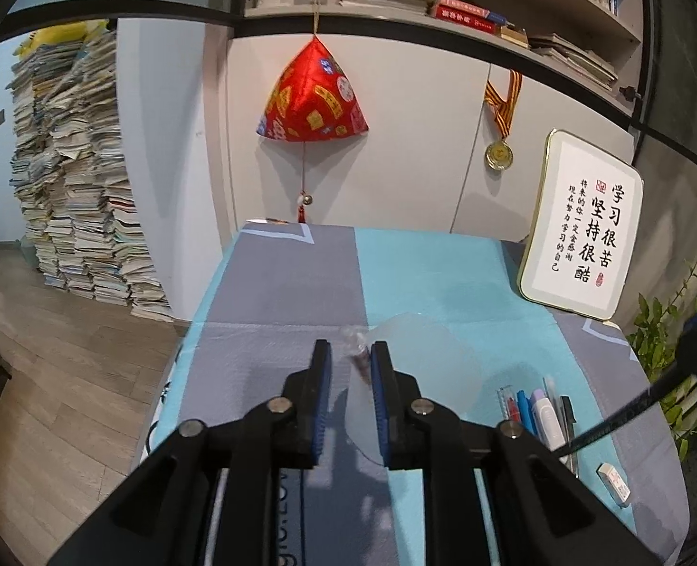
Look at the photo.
The front-to-back separation from pixel x=505, y=354 back to pixel x=119, y=370 is 42.5 cm.
The Euclidean distance from pixel x=119, y=370 to pixel x=307, y=147 measures 87.3 cm.
Of the two, pixel x=465, y=248 and pixel x=421, y=226, the farther is pixel x=421, y=226.
Seen from the camera, of pixel x=200, y=354 and pixel x=292, y=512 the further one is pixel x=200, y=354.
The z-distance from the camera to pixel x=307, y=147 is 53.8 cm.
The distance from pixel x=421, y=226 to pixel x=292, y=512 is 61.8 cm.
The straight-line distance between pixel x=465, y=248 and pixel x=200, y=354 is 38.0 cm.
